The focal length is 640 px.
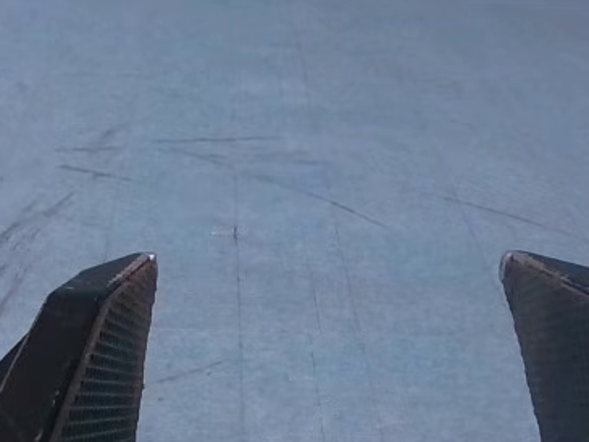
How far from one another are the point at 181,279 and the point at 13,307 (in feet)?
0.156

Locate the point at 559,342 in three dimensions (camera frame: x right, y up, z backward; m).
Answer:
(0.037, -0.017, -0.091)

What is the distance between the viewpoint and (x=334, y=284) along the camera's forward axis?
0.198 metres

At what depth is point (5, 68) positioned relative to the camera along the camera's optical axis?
24.7 centimetres

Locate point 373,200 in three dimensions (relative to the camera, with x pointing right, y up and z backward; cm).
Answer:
(2.8, 0.7, -23.3)

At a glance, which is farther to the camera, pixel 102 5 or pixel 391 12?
pixel 391 12

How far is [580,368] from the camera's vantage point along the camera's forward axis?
8.5 cm

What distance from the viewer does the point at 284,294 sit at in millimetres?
191

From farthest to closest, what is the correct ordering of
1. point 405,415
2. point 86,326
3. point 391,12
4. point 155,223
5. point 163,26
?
point 391,12 > point 163,26 > point 155,223 > point 405,415 > point 86,326

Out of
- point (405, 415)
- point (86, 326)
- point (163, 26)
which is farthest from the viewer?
point (163, 26)

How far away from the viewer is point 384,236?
8.65 inches

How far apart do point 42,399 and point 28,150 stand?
0.544ft

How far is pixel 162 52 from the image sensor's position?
28.0 cm

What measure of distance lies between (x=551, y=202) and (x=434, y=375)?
109 millimetres

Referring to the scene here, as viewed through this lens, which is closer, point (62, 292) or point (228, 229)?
point (62, 292)

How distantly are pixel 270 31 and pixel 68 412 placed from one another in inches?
10.81

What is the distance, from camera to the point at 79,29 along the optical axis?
0.281 m

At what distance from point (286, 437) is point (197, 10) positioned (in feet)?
0.760

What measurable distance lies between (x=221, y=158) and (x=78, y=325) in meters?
0.161

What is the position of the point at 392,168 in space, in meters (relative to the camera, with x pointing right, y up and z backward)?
(0.038, 0.021, -0.250)

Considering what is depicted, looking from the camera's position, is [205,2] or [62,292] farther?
[205,2]

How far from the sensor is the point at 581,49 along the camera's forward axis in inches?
14.78

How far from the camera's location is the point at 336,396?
6.66 inches
